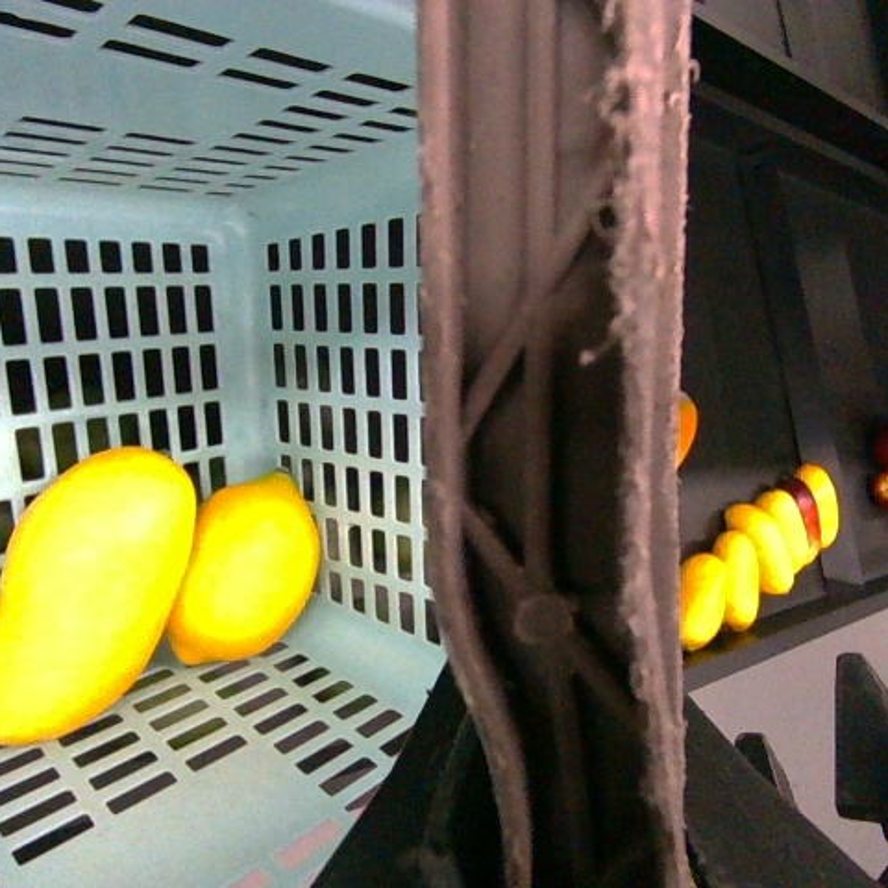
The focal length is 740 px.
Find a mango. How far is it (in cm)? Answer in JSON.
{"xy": [80, 592], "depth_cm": 26.1}
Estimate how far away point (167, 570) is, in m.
0.282
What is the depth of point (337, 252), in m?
0.304
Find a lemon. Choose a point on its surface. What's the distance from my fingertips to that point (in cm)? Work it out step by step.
Where the fingertips would meet: at (529, 609), depth ≈ 10.2 cm
Lemon: at (246, 565), depth ≈ 31.1 cm
Forward = object depth - fingertip depth = 31.1 - 10.2 = 20.9 cm
Right of the fingertips ≈ -10.1 cm
Down from the fingertips ≈ 2.6 cm
Straight-line distance = sqrt(forward^2 + right^2 + down^2) = sqrt(20.9^2 + (-10.1)^2 + 2.6^2) = 23.4 cm
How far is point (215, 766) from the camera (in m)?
0.273
